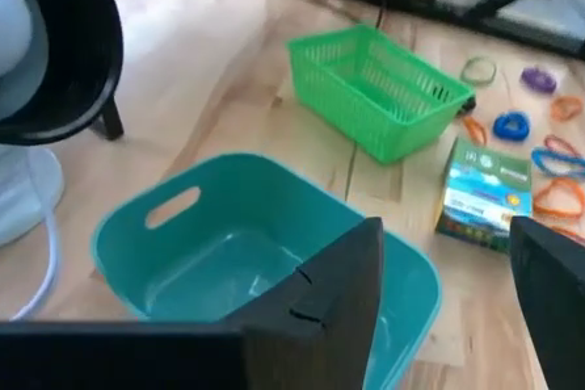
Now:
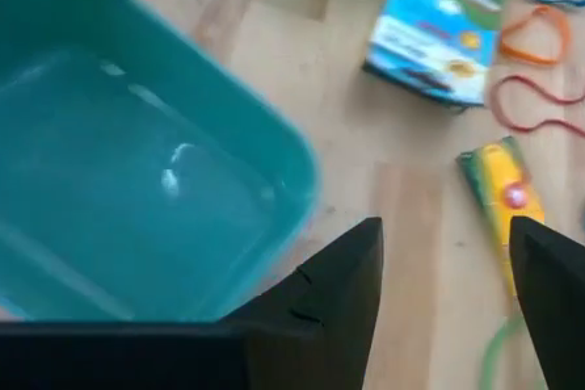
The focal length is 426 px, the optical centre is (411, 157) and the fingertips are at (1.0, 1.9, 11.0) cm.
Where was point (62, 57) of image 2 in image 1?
[238, 230]
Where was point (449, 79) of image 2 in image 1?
[505, 226]
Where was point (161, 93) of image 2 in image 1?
[301, 251]
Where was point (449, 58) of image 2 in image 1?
[501, 212]
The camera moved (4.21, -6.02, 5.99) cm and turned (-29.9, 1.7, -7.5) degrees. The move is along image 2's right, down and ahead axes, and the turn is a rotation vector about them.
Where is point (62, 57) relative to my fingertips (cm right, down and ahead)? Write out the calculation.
In image 1: (238, 230)
Lens distortion: small
Without the rotation = (238, 230) rotated by (29.9, -1.7, 7.5) degrees = (218, -27)
Disparity in x = 218 - 62 = 156 px
Pixels from centre = 218 - 411 = -193 px
Depth = (focal length × move right - pixels from centre × move ahead) / disparity = (426 × 4.21 - (-193) × 5.99) / 156 = (1793.46 - (-1156.07)) / 156 = 2949.53 / 156 = 18.9 cm
Right of the camera ≈ -15.7 cm
Down from the camera ≈ -4.5 cm
From the fingertips = (right, down, depth) - fingertips = (-15.7, -4.5, 18.9) - (1.0, 1.9, 11.0) = (-16.7, -6.4, 7.9) cm
Is that point where the fingertips would close? no
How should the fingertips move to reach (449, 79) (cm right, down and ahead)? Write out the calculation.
In image 1: (505, 226)
Lens distortion: small
Without the rotation = (505, 226) rotated by (29.9, -1.7, 7.5) degrees = (501, 9)
Disparity in y = 9 - 79 = -70 px
Pixels from centre = 9 - 157 = -148 px
Depth = (focal length × move down - pixels from centre × move ahead) / disparity = (426 × (-6.02) - (-148) × 5.99) / (-70) = (-2564.52 - (-886.52)) / (-70) = -1678 / (-70) = 24.0 cm
Right of the camera = (x - centre x) × depth / focal length = (449 - 411) × 24.0 / 426 = 2.1 cm
Down from the camera = (y - centre y) × depth / focal length = (79 - 157) × 24.0 / 426 = -4.4 cm
From the fingertips = (right, down, depth) - fingertips = (2.1, -4.4, 24.0) - (1.0, 1.9, 11.0) = (1.1, -6.3, 13.0) cm
Is that point where the fingertips would close? no
